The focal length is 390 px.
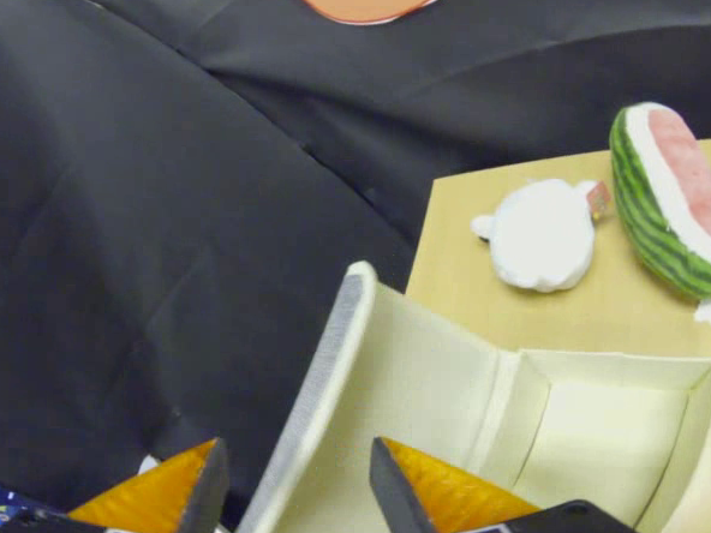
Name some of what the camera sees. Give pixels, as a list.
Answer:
- lid (297, 433)

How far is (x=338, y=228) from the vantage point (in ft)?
3.203

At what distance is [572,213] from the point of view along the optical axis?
432mm

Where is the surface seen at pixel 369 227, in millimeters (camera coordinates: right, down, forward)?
(38, -119, 1034)

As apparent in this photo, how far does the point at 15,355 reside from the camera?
505mm

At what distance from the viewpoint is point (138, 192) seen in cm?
64.0

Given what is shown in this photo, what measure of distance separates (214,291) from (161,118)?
0.439 meters

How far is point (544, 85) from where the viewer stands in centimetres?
55.7

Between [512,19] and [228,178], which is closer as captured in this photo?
[512,19]

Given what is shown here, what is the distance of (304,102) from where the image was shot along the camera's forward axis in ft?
2.503

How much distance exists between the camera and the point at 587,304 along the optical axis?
0.450 meters

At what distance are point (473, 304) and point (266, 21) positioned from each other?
67.9 centimetres

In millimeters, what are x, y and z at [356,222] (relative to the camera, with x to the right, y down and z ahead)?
(3, -131, 1004)

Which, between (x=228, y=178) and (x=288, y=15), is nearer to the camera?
(x=288, y=15)

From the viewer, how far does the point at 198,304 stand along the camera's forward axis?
0.785 metres

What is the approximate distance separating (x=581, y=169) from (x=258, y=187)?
0.652 meters

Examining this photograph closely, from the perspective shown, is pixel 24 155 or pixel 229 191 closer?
pixel 24 155

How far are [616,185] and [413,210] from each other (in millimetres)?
664
